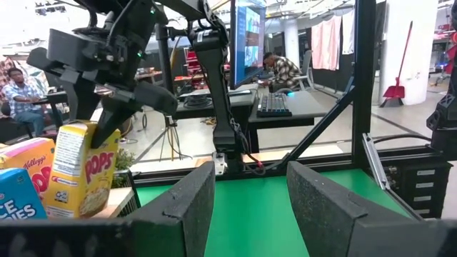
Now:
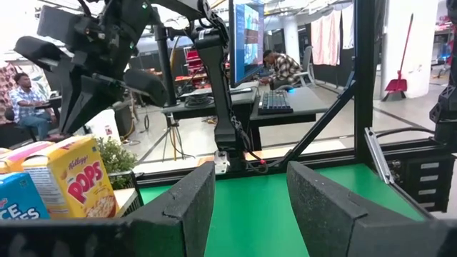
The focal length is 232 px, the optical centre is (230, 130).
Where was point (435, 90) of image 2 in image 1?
[433, 98]
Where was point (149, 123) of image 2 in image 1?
[147, 122]
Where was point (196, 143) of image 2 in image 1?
[193, 143]
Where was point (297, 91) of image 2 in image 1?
[296, 95]
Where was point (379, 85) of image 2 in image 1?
[377, 91]
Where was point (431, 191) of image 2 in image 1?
[426, 198]
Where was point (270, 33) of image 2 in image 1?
[270, 36]
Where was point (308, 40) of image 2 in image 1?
[308, 44]
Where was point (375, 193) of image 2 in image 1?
[372, 198]
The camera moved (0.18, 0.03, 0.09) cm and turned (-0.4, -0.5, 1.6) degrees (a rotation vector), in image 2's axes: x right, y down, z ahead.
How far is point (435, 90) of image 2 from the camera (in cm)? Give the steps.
Match in image 1: (433, 98)
Lens distortion: small
With the camera's turn undone = (433, 98) rotated by (0.4, 0.5, -1.6) degrees = (436, 90)
Shift in x = 436 - 435 = 1 px, too small to triangulate
Estimated depth ~ 407.9 cm
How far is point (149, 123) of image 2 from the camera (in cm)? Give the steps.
Match in image 1: (147, 122)
Lens distortion: small
With the camera's turn undone = (147, 122) rotated by (0.4, 0.5, -1.6) degrees = (149, 123)
Shift in x = 149 - 149 = 0 px, too small to triangulate
Estimated depth ~ 489.1 cm
